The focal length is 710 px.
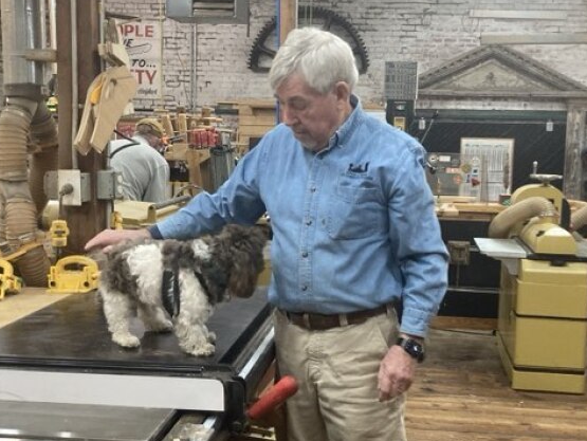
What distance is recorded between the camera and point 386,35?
31.8ft

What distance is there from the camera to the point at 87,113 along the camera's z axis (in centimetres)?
260

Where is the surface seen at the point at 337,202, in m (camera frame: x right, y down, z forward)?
(0.12, -0.05, 1.86)

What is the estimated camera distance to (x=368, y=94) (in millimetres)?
9671

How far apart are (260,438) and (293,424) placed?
7.6 inches

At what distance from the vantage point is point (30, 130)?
2.85 m

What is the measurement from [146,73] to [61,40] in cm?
745

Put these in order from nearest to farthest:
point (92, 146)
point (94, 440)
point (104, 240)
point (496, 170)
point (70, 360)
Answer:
1. point (94, 440)
2. point (70, 360)
3. point (104, 240)
4. point (92, 146)
5. point (496, 170)

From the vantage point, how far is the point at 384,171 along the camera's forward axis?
1832mm

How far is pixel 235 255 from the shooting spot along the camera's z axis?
1.89 m

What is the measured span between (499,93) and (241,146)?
3812 mm

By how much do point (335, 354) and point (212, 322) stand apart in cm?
49

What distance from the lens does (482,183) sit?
334 inches

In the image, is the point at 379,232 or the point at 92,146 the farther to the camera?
the point at 92,146

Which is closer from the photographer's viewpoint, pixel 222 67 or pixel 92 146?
pixel 92 146

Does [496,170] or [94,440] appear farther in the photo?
[496,170]

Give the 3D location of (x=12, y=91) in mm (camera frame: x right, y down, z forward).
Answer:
(-1052, -482, 2728)

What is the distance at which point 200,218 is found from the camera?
215 centimetres

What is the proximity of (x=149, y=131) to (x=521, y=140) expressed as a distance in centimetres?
545

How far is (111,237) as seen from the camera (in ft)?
6.77

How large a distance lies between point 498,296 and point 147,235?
4.14m

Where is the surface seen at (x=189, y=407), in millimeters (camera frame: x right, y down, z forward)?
(-241, 437, 1658)

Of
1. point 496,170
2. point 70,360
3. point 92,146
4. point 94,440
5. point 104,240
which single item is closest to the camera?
point 94,440
